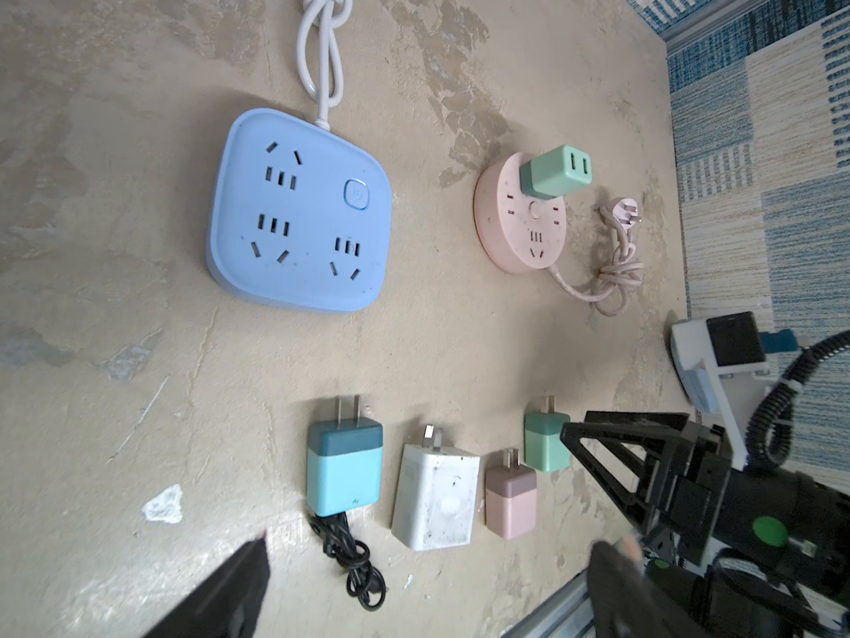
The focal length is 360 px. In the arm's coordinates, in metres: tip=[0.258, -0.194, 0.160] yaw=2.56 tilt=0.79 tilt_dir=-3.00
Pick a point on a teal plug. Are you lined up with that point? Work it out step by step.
Teal plug: at (546, 455)
Where the gripper would land if it went straight down: (285, 406)
Offset right in the image ≈ 0.224 m
Offset up in the image ≈ -0.071 m
Image right, in the arm's axes = (cos(yaw), sin(yaw)) = (cos(2.56), sin(2.56)) = (-0.836, 0.549)
Image up, in the arm's axes = (-sin(yaw), cos(yaw)) = (-0.549, -0.836)
Move = offset right * image right + offset up * image up = 0.224 * (-0.836, 0.549) + (-0.071) * (-0.549, -0.836) = (-0.148, 0.182) m
Target = tip + move = (0.258, -0.194) + (-0.148, 0.182) = (0.110, -0.012) m
Length of the move = sqrt((-0.148)^2 + 0.182^2) = 0.235 m
Lined up (within 0.02 m)? 0.235 >= 0.02, so no
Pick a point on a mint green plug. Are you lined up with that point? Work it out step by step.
Mint green plug: at (557, 171)
Where the gripper would land if it went straight down: (285, 406)
Offset right in the image ≈ 0.211 m
Offset up in the image ≈ 0.165 m
Image right, in the arm's axes = (cos(yaw), sin(yaw)) = (cos(2.56), sin(2.56)) = (-0.836, 0.549)
Image up, in the arm's axes = (-sin(yaw), cos(yaw)) = (-0.549, -0.836)
Move = offset right * image right + offset up * image up = 0.211 * (-0.836, 0.549) + 0.165 * (-0.549, -0.836) = (-0.267, -0.022) m
Target = tip + move = (0.258, -0.194) + (-0.267, -0.022) = (-0.009, -0.216) m
Length of the move = sqrt((-0.267)^2 + (-0.022)^2) = 0.268 m
Lined up (within 0.02 m)? 0.268 >= 0.02, so no
